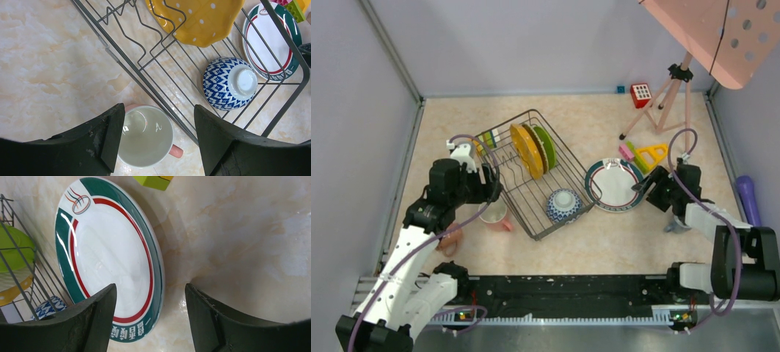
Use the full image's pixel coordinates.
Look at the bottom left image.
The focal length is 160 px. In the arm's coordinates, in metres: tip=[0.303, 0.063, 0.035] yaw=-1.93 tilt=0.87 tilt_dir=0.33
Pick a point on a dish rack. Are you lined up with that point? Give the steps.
Dish rack: pixel (22, 255)
Where the gripper would land if it went straight down: (154, 285)
Error right in the picture ~ -0.291 m
Error up in the picture ~ 0.003 m
Picture right, in the arm's axes = (cos(yaw), sin(yaw)) = (cos(-1.93), sin(-1.93)) = (-0.352, -0.936)
Picture up, in the arm's axes = (-sin(yaw), cos(yaw)) = (0.936, -0.352)
Move = error right * picture right + error up * picture up = -0.291 * (-0.352, -0.936) + 0.003 * (0.936, -0.352) = (0.105, 0.271) m
Goal = tip + move = (0.303, 0.063) + (0.105, 0.271) = (0.408, 0.334) m
Length of the move = sqrt(0.105**2 + 0.271**2) = 0.291 m
Lined up (within 0.02 m)? 0.291 >= 0.02, so no
